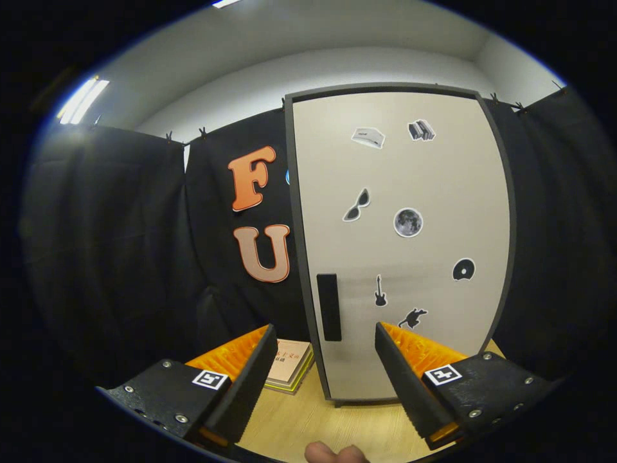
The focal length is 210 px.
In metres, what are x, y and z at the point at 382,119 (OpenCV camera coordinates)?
(0.087, -0.161, 0.214)

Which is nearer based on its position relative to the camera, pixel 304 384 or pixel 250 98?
pixel 304 384

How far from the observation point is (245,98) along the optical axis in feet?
3.306

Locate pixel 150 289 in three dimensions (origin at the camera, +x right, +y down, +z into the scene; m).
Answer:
(-0.737, 0.290, 0.725)

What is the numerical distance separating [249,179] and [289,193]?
0.209 metres

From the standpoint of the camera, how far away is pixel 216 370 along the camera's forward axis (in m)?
0.075

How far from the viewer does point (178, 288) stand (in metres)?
0.853

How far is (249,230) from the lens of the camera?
875 mm

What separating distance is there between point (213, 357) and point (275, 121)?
3.151 ft

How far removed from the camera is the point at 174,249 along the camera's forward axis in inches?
34.15

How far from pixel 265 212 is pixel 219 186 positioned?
0.957ft

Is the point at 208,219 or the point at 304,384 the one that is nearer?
the point at 304,384

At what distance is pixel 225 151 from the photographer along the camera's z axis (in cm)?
88.3

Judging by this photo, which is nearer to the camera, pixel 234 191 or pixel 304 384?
pixel 304 384

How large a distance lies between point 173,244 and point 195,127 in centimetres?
87.2

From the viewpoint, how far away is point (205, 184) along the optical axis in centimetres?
92.3

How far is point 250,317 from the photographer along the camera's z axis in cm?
94.1
